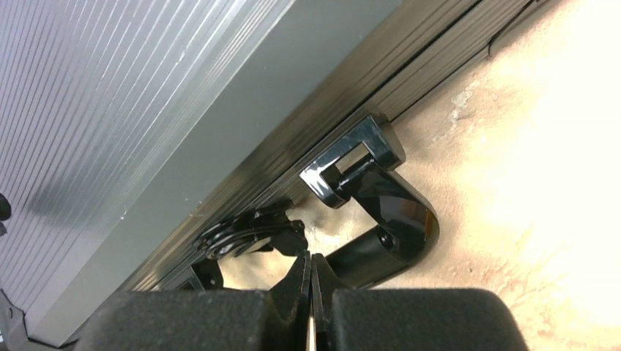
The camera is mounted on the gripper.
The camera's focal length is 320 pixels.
For this image, determine the depth of the latch at (245, 234). Roughly is fine.
About 0.13 m

How much more distant from the viewpoint is the point at (501, 191) than the point at (234, 82)? Roughly is fine.
About 0.06 m

Tell me the distance from the viewpoint to the black handle at (381, 227). Roughly is fine.
About 0.14 m

